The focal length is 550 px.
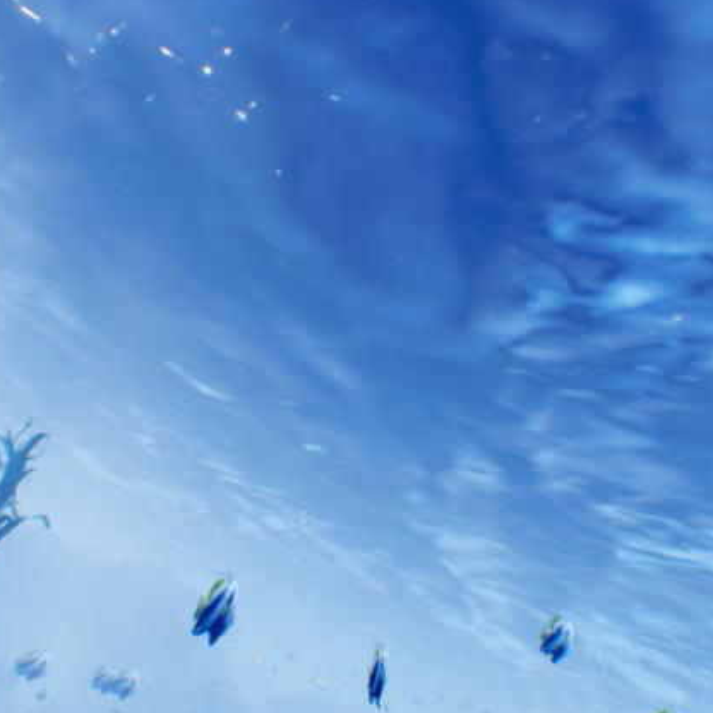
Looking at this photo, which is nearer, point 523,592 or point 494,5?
point 494,5

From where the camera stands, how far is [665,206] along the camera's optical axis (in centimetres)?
768

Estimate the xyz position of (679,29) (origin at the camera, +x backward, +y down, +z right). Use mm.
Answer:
(-6095, -3575, 3517)

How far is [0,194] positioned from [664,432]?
647 inches

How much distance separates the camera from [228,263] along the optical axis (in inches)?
483

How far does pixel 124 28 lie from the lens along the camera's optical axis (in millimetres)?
8552

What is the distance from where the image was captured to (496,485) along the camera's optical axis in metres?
15.6

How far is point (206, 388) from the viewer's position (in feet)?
58.7

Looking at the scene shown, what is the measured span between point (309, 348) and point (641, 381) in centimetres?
732

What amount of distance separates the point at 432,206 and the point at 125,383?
15.4 m

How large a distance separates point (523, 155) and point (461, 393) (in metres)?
6.20

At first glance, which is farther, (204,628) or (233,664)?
(233,664)

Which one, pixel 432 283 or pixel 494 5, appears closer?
pixel 494 5

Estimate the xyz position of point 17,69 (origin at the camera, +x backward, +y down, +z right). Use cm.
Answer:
(-1007, -546, -645)

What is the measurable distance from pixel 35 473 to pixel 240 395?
1345 inches

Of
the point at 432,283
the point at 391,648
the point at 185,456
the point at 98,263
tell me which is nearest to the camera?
the point at 432,283

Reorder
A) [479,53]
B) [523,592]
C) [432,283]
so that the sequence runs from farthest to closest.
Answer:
[523,592]
[432,283]
[479,53]

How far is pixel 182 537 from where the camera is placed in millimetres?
38842

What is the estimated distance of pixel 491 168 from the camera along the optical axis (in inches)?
322

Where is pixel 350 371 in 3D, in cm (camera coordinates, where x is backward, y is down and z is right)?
(-1384, 36, -18)

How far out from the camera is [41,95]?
34.0 ft

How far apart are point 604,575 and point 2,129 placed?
793 inches

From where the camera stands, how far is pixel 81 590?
111ft
